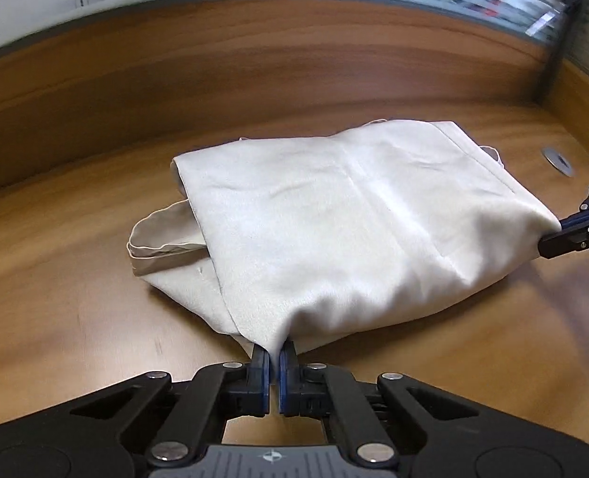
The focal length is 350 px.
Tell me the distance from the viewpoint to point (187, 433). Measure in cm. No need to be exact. 6 centimetres
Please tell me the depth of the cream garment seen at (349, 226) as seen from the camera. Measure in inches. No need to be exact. 8 inches
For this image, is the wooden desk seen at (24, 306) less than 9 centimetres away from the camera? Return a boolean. false
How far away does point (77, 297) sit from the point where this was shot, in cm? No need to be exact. 21 centimetres
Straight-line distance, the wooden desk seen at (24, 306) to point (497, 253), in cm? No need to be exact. 33 centimetres
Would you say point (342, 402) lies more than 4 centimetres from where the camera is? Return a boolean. true
